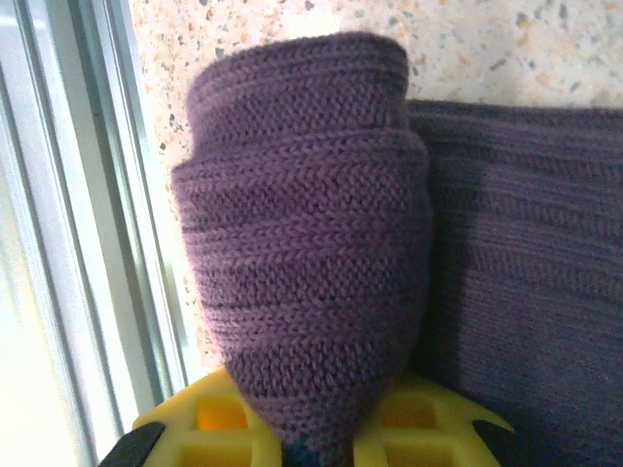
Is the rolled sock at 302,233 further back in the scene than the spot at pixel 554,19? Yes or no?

no

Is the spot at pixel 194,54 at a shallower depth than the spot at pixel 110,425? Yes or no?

yes

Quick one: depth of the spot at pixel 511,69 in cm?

8.0

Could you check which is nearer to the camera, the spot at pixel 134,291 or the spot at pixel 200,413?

spot at pixel 200,413

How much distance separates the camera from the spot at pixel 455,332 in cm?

7.3

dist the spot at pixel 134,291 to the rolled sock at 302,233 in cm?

13.7

